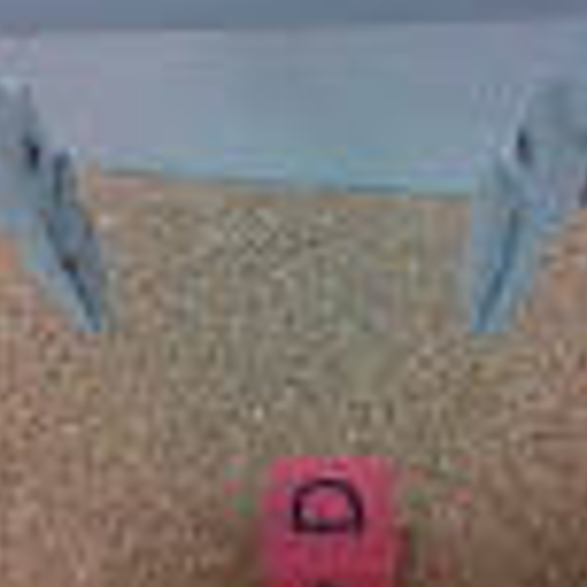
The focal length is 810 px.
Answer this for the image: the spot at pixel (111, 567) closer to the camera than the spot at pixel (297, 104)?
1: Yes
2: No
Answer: 1
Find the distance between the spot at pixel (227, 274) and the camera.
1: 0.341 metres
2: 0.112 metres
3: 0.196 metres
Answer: 1
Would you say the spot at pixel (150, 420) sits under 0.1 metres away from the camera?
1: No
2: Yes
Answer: 1
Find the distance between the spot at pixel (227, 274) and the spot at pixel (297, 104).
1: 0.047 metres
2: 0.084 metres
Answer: 2
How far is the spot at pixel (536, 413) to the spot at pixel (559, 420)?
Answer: 0.008 metres.
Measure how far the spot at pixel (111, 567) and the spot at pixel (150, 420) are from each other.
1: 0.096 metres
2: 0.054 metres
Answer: 2
